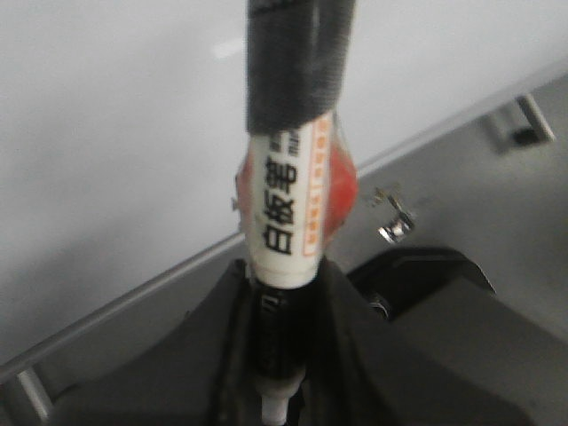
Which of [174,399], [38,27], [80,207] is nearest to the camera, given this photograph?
[174,399]

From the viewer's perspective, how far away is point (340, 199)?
0.10 meters

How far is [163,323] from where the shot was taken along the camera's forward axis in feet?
3.29

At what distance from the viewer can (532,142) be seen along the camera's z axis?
1.12 m

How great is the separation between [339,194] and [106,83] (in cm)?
15.5

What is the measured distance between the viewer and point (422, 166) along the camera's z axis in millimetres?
1129

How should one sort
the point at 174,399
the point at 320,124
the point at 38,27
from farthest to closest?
the point at 38,27 > the point at 320,124 > the point at 174,399

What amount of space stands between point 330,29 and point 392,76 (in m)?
0.24

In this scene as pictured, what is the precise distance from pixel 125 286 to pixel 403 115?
0.25 m

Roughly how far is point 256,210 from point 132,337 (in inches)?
39.87

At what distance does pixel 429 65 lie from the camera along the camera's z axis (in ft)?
0.99

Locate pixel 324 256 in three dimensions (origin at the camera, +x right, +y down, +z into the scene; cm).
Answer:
(1.1, 1.7, 11.6)

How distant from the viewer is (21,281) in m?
0.28

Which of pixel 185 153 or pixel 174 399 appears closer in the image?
pixel 174 399

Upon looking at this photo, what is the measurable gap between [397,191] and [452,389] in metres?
1.08

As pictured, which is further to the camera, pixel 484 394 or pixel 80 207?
pixel 80 207

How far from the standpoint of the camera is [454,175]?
3.727ft

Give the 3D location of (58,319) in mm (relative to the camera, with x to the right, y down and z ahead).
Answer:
(-169, 94, 327)

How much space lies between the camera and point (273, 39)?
74 millimetres

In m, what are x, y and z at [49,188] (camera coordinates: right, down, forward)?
(-0.127, -0.003, 0.236)

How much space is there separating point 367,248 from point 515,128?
517 mm

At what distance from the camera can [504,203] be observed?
1.14 metres

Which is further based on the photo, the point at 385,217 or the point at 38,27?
the point at 385,217
